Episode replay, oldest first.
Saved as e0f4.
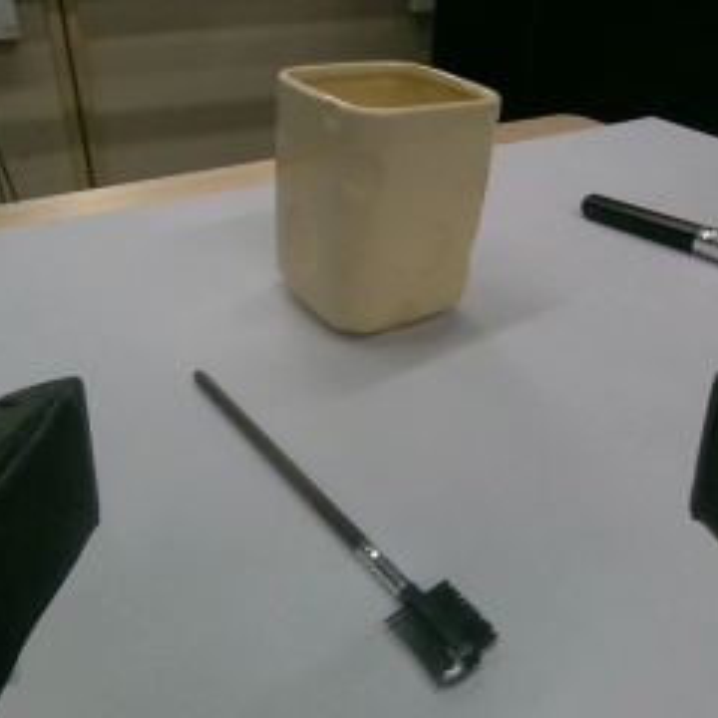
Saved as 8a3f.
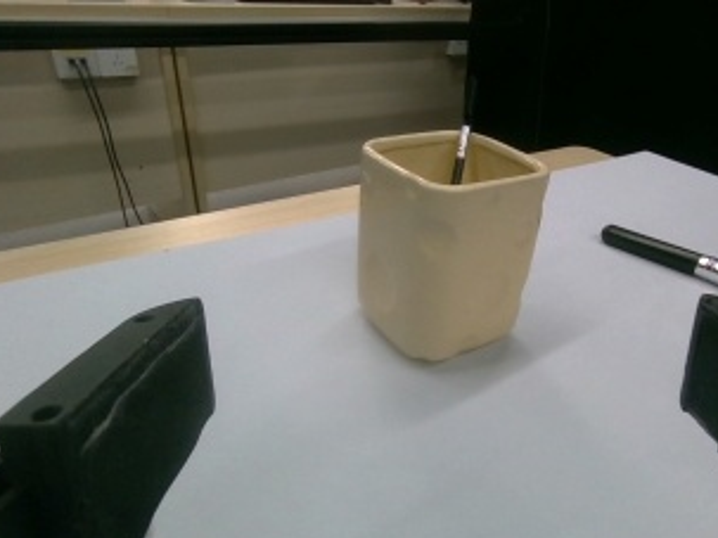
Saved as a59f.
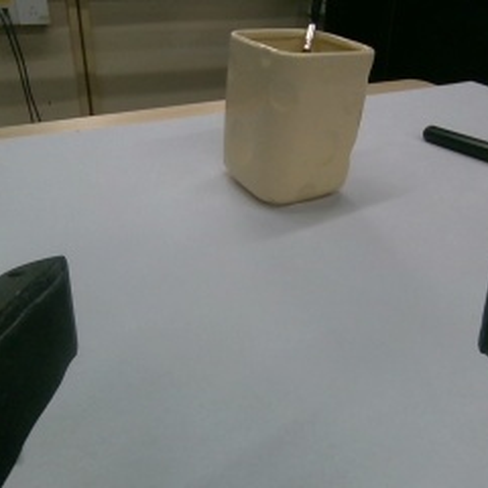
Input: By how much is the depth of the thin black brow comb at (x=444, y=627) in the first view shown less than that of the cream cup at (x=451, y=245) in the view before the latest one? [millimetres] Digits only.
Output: 57
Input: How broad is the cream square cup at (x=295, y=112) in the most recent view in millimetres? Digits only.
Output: 96
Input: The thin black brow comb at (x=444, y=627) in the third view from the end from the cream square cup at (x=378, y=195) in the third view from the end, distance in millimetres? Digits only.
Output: 166
